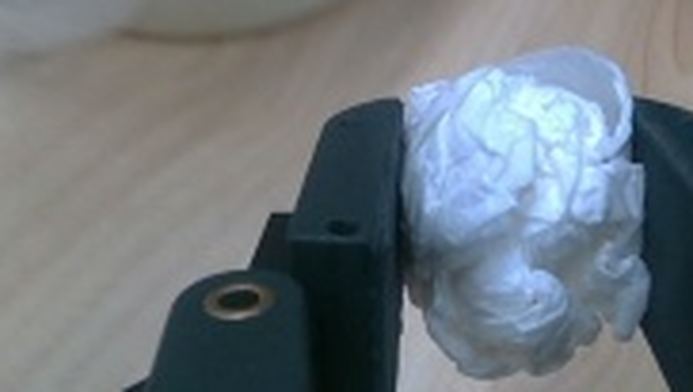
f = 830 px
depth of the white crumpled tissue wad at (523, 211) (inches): 3.5
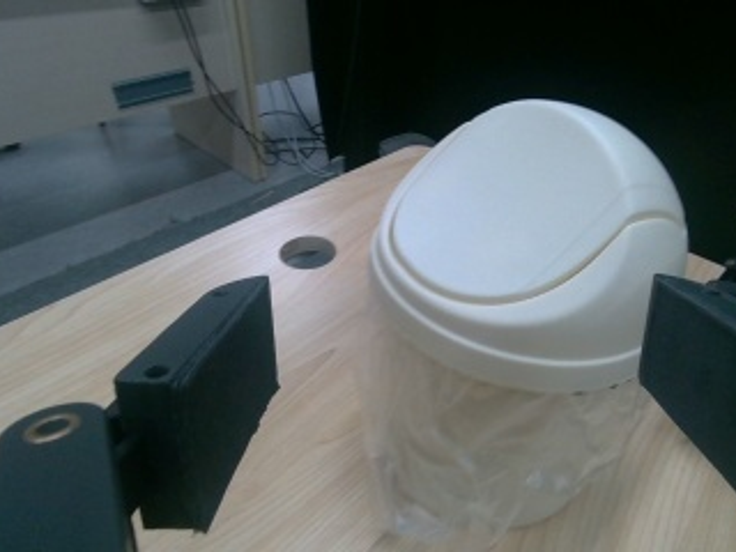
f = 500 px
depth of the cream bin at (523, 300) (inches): 6.6
